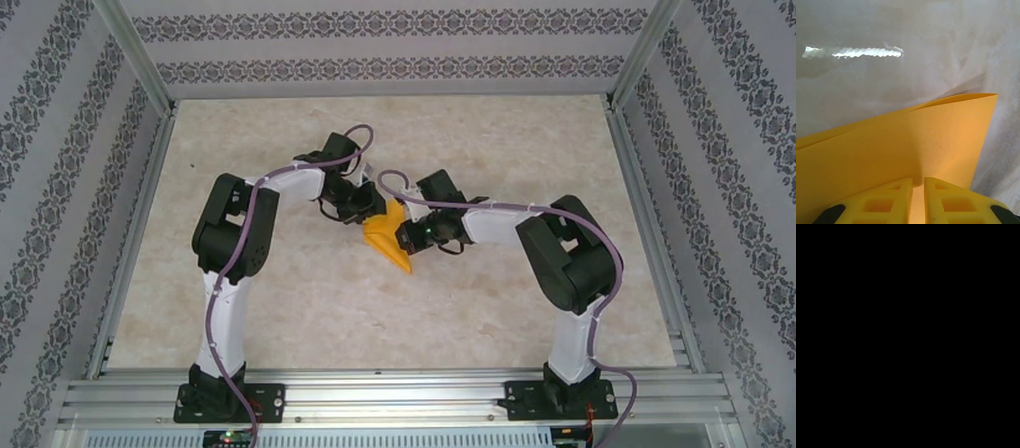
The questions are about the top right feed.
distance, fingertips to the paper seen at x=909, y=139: 29 millimetres
